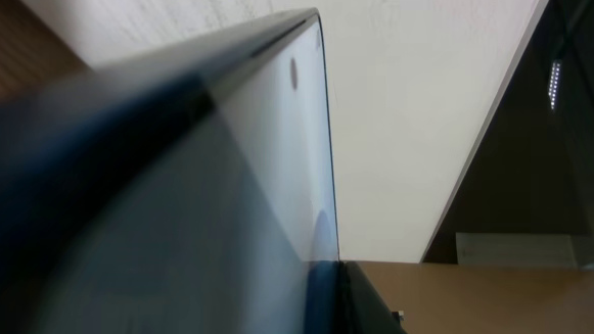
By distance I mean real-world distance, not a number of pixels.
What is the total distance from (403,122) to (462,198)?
269 millimetres

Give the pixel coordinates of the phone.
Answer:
[179,202]

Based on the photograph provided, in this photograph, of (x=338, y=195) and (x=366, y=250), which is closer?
(x=338, y=195)

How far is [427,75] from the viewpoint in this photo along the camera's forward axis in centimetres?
28.0

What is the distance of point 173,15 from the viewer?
24.5 centimetres

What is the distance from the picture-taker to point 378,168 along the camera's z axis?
43.5 centimetres

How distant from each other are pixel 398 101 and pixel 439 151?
0.365 ft

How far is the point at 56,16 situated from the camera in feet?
0.84

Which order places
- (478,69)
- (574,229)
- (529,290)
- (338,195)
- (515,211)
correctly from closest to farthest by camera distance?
(478,69), (338,195), (515,211), (574,229), (529,290)

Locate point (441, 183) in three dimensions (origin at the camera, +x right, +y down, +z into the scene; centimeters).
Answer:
(20.2, 2.3, 46.0)

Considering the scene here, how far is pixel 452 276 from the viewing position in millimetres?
843

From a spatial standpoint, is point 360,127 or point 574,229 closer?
point 360,127

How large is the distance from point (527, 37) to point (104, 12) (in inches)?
12.39

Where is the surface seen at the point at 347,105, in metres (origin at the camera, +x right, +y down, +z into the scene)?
(0.049, -0.060, 0.325)

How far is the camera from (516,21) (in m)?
0.23

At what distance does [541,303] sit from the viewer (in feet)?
2.48

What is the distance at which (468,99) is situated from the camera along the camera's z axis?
303 mm

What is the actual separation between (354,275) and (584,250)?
0.99 metres
